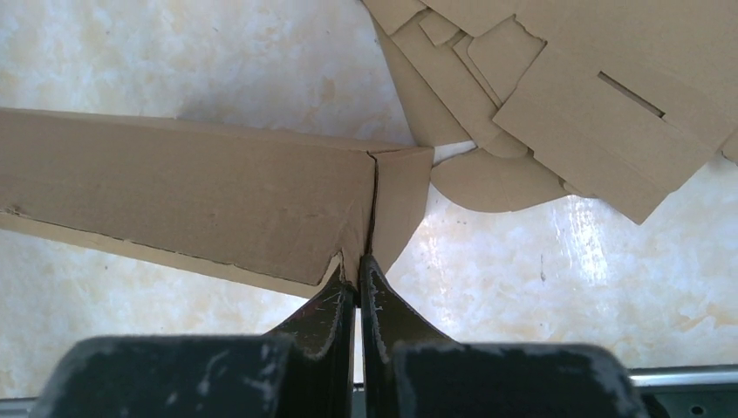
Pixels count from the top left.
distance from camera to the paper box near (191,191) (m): 0.155
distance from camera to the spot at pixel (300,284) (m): 0.124
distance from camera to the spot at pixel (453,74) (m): 0.291
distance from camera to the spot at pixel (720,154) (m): 0.259
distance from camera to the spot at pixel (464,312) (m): 0.329
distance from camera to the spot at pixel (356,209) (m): 0.150
